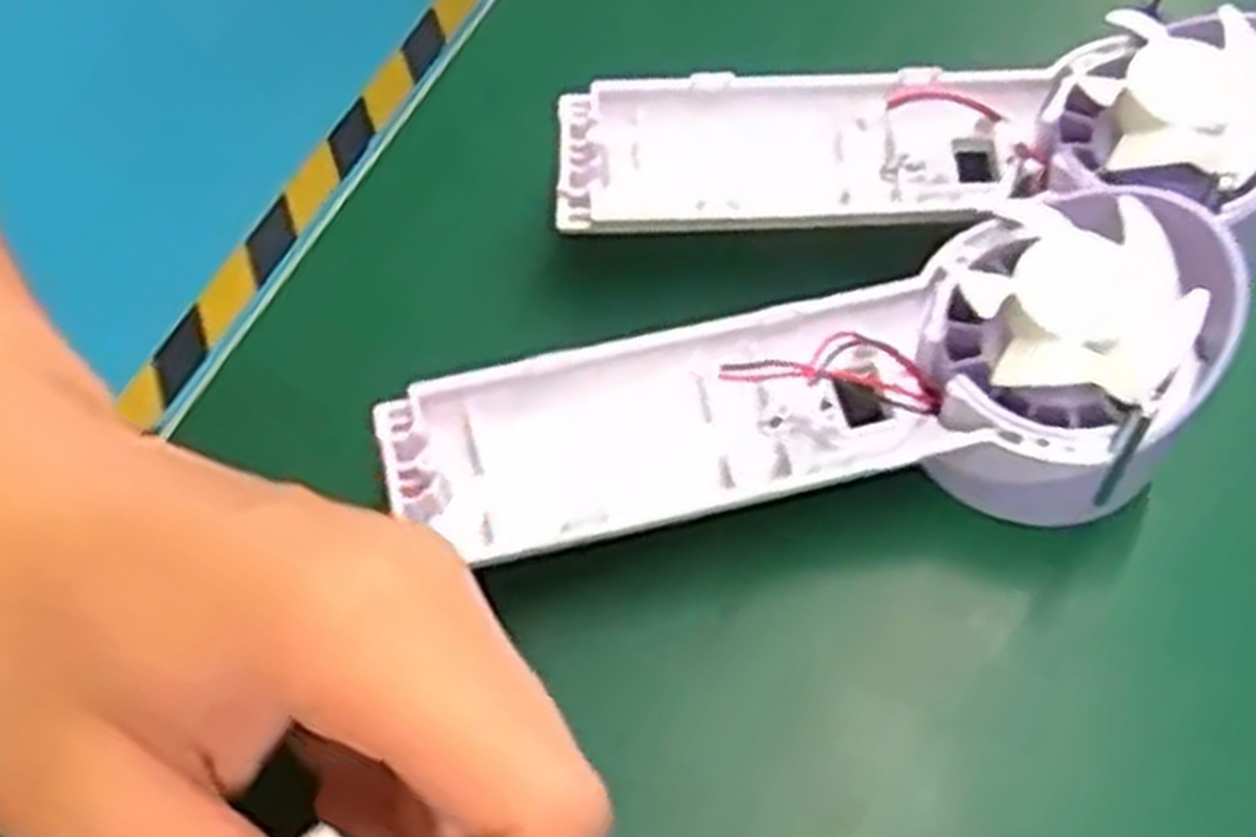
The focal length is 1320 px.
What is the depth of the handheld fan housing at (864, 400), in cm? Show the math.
Opposite edges: (387, 493), (1243, 323)
Actual span ≈ 18.5 cm
Span in the image = √((1243 − 387)² + (493 − 323)²) = 873 px
Distance = focal length × actual span / span in the image = 1320 × 18.5 / 873 = 28.0 cm
